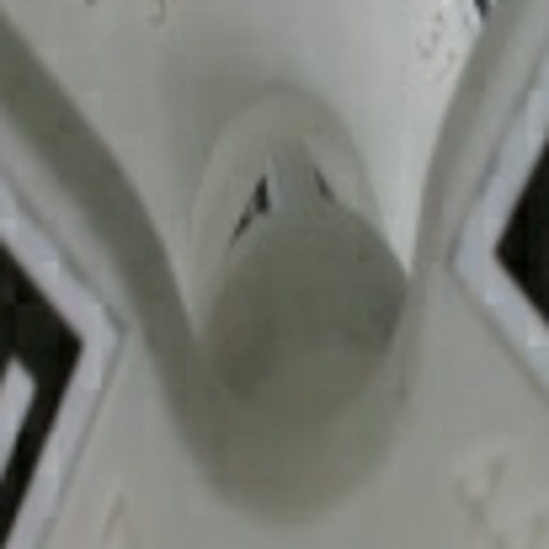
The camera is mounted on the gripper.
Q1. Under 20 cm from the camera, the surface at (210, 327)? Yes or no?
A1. Yes.

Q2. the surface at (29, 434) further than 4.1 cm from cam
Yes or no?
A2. Yes.

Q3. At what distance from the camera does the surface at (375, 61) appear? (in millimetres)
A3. It's roughly 191 mm from the lens.

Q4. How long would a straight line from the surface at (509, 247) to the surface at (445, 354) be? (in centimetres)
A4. ~0.8 cm

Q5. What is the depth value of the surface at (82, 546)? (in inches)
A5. Somewhere near 3.1 in.

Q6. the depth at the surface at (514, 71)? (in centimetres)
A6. The camera is 7.0 cm from the surface at (514, 71).

